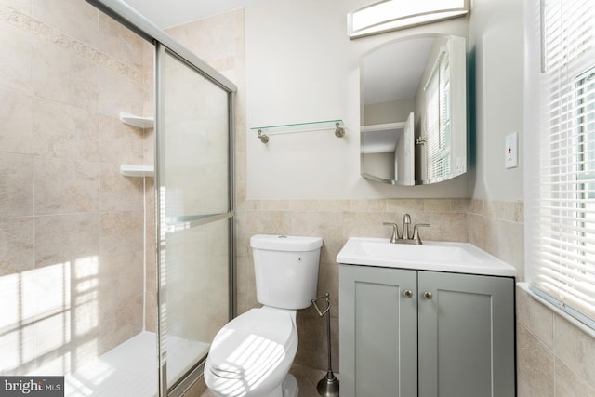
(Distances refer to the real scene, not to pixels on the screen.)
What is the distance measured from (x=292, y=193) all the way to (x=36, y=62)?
1562 millimetres

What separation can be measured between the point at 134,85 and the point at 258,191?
1.31 meters

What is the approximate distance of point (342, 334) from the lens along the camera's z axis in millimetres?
1124

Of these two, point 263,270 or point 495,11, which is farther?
point 263,270

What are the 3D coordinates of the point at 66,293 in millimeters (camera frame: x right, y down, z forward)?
(-1373, 564, 1573)

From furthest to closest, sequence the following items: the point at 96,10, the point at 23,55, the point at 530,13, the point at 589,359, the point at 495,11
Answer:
the point at 96,10 → the point at 23,55 → the point at 495,11 → the point at 530,13 → the point at 589,359

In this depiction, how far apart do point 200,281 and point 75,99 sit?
4.41ft

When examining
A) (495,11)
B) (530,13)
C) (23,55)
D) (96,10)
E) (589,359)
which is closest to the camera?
(589,359)

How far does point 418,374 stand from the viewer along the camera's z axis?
103 centimetres

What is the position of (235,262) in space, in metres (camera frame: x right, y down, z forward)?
(-0.42, 0.44, 1.81)

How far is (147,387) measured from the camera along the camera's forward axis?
1.53 metres

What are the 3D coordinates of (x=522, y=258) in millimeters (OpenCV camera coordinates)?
(764, 202, 901)

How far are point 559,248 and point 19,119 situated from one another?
2.31 m

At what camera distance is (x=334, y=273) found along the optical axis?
1.61 meters

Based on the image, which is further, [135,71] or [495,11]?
[135,71]

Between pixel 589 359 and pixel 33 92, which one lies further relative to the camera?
pixel 33 92

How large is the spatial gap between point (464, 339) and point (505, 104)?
0.90 meters

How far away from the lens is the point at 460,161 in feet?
4.26

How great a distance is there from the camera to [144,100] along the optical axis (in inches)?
82.7

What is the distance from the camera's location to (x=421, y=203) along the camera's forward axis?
1.48 meters

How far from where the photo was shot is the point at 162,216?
3.96ft

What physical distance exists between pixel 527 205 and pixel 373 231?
30.2 inches

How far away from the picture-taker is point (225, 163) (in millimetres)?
1742
